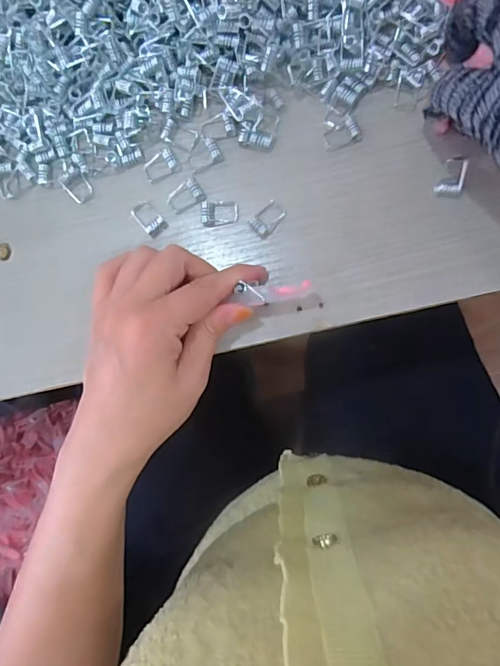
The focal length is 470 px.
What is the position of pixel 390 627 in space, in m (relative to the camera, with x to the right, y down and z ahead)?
(0.060, 0.126, 0.201)

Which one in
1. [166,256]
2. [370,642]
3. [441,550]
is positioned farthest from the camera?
[166,256]

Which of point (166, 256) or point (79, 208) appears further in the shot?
point (79, 208)

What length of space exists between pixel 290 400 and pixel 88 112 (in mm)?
367

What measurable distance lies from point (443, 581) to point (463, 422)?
0.32 metres

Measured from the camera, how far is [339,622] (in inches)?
8.20

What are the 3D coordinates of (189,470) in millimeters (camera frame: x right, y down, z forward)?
(-67, 154, 525)

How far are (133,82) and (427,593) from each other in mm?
325

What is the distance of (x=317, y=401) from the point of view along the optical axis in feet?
1.81

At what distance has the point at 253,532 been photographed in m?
0.32

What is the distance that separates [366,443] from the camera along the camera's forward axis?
0.53 metres

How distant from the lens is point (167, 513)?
0.51m

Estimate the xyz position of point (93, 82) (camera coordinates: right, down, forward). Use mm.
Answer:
(-100, -160, 300)

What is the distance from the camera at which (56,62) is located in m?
0.30

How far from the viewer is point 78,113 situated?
305 millimetres

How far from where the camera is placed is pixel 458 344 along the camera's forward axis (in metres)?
0.51

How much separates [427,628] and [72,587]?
0.632ft

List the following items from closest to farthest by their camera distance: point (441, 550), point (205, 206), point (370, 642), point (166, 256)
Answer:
point (370, 642)
point (441, 550)
point (166, 256)
point (205, 206)

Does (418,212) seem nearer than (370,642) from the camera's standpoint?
No

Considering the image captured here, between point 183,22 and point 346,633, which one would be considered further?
point 183,22

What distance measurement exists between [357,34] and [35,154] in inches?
8.45

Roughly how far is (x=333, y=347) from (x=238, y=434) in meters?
0.15

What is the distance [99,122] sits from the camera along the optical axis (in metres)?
0.30
